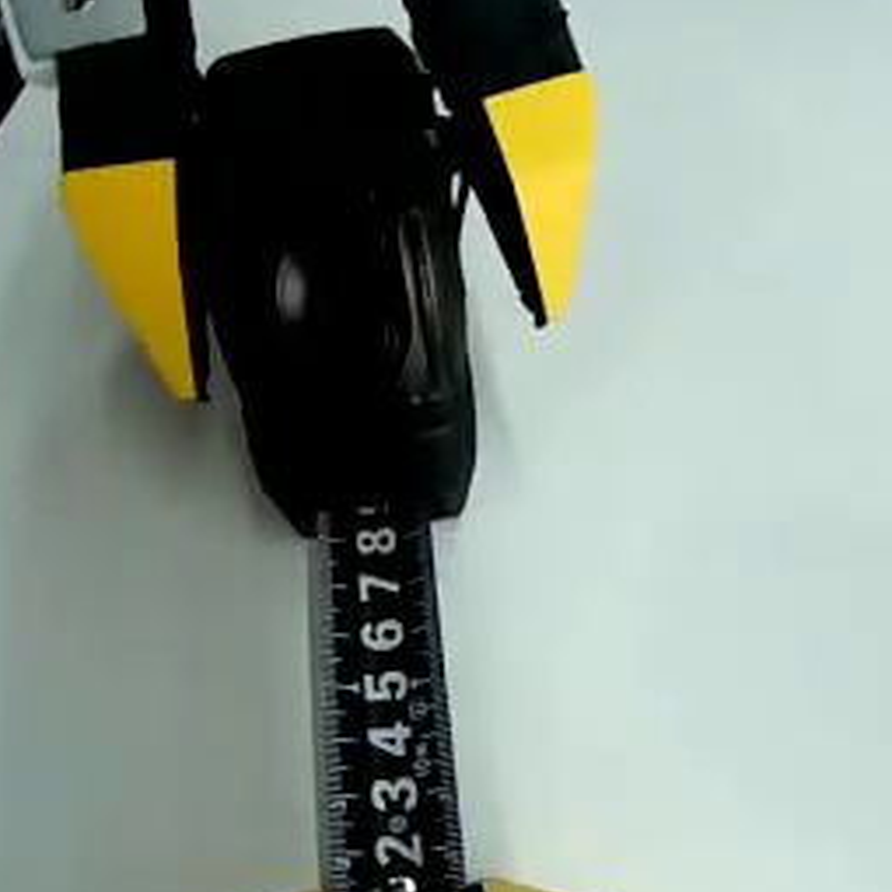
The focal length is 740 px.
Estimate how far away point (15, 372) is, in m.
0.194
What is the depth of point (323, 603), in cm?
13.8
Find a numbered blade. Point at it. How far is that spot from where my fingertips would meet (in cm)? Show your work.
Where the fingertips would meet: at (438, 885), depth ≈ 12.5 cm
Numbered blade: at (376, 610), depth ≈ 13.7 cm
Forward = object depth - fingertip depth = 13.7 - 12.5 = 1.2 cm
Right of the fingertips ≈ -1.2 cm
Down from the fingertips ≈ -5.0 cm
Distance = √(forward² + right² + down²) = √(1.2² + (-1.2)² + (-5.0)²) = 5.3 cm
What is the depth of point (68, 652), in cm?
15.3
